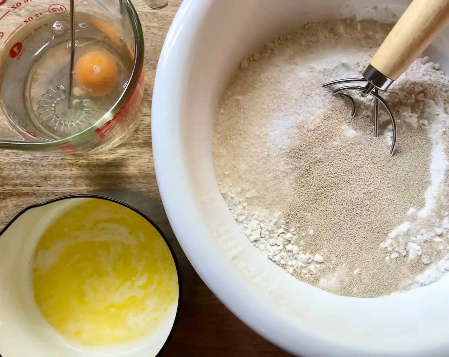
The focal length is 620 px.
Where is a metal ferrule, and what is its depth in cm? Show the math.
Position in the image: (377, 78)
Endpoints: (364, 70), (389, 86)
Apparent size = sqrt((389 - 364)^2 + (86 - 70)^2) = 30 px
Real size: about 2.3 cm
Depth = focal length * real size / apparent size = 620 * 2.3 / 30 = 47.5 cm
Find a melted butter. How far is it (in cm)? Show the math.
Position in the image: (103, 274)
Endpoints: (51, 225), (157, 326)
Apparent size = sqrt((157 - 51)^2 + (326 - 225)^2) = 146 px
Real size: about 12.3 cm
Depth = focal length * real size / apparent size = 620 * 12.3 / 146 = 52.2 cm
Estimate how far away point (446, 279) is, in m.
0.492
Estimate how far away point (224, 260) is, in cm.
43.7
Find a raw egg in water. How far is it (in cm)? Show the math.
Position in the image: (96, 72)
Endpoints: (89, 51), (103, 95)
Apparent size = sqrt((103 - 89)^2 + (95 - 51)^2) = 46 px
Real size: about 3.8 cm
Depth = focal length * real size / apparent size = 620 * 3.8 / 46 = 51.2 cm
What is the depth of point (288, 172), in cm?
50.0
